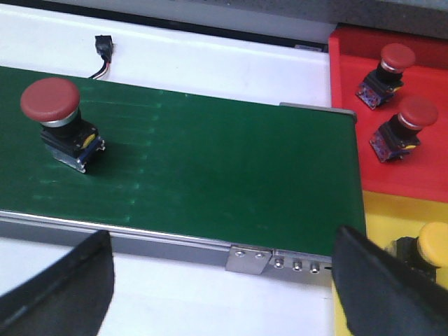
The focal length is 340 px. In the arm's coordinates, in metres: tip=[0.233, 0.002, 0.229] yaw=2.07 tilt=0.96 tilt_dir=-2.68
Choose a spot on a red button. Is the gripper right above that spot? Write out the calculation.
Red button: pixel (50, 99)
Going straight down, the gripper lands at: (220, 328)
Gap right in the picture ~ -0.120 m
Gap up in the picture ~ 0.134 m
Picture right, in the arm's axes = (cos(yaw), sin(yaw)) = (cos(2.07), sin(2.07)) = (-0.479, 0.878)
Picture up, in the arm's axes = (-sin(yaw), cos(yaw)) = (-0.878, -0.479)
Move = gap right * picture right + gap up * picture up = -0.120 * (-0.479, 0.878) + 0.134 * (-0.878, -0.479) = (-0.060, -0.170) m
New position = tip + move = (0.233, 0.002) + (-0.060, -0.170) = (0.173, -0.168) m
Length of the move = sqrt((-0.060)**2 + (-0.170)**2) = 0.180 m
Lined up (within 0.02 m)? 0.180 >= 0.02, so no
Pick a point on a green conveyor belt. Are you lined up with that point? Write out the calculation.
Green conveyor belt: pixel (198, 166)
Going straight down, the gripper lands at: (220, 328)
Gap right in the picture ~ -0.019 m
Gap up in the picture ~ 0.129 m
Picture right, in the arm's axes = (cos(yaw), sin(yaw)) = (cos(2.07), sin(2.07)) = (-0.479, 0.878)
Picture up, in the arm's axes = (-sin(yaw), cos(yaw)) = (-0.878, -0.479)
Move = gap right * picture right + gap up * picture up = -0.019 * (-0.479, 0.878) + 0.129 * (-0.878, -0.479) = (-0.104, -0.078) m
New position = tip + move = (0.233, 0.002) + (-0.104, -0.078) = (0.129, -0.076) m
Length of the move = sqrt((-0.104)**2 + (-0.078)**2) = 0.130 m
Lined up (within 0.02 m)? 0.130 >= 0.02, so no
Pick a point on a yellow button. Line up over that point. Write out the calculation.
Yellow button: pixel (432, 237)
Going straight down, the gripper lands at: (220, 328)
Gap right in the picture ~ 0.168 m
Gap up in the picture ~ 0.063 m
Picture right, in the arm's axes = (cos(yaw), sin(yaw)) = (cos(2.07), sin(2.07)) = (-0.479, 0.878)
Picture up, in the arm's axes = (-sin(yaw), cos(yaw)) = (-0.878, -0.479)
Move = gap right * picture right + gap up * picture up = 0.168 * (-0.479, 0.878) + 0.063 * (-0.878, -0.479) = (-0.136, 0.117) m
New position = tip + move = (0.233, 0.002) + (-0.136, 0.117) = (0.097, 0.119) m
Length of the move = sqrt((-0.136)**2 + 0.117**2) = 0.179 m
Lined up already (within 0.02 m)? 0.179 >= 0.02, so no
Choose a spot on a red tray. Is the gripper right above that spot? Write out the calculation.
Red tray: pixel (418, 176)
Going straight down, the gripper lands at: (220, 328)
Gap right in the picture ~ 0.227 m
Gap up in the picture ~ 0.166 m
Picture right, in the arm's axes = (cos(yaw), sin(yaw)) = (cos(2.07), sin(2.07)) = (-0.479, 0.878)
Picture up, in the arm's axes = (-sin(yaw), cos(yaw)) = (-0.878, -0.479)
Move = gap right * picture right + gap up * picture up = 0.227 * (-0.479, 0.878) + 0.166 * (-0.878, -0.479) = (-0.254, 0.120) m
New position = tip + move = (0.233, 0.002) + (-0.254, 0.120) = (-0.021, 0.122) m
Length of the move = sqrt((-0.254)**2 + 0.120**2) = 0.281 m
Lined up (within 0.02 m)? 0.281 >= 0.02, so no
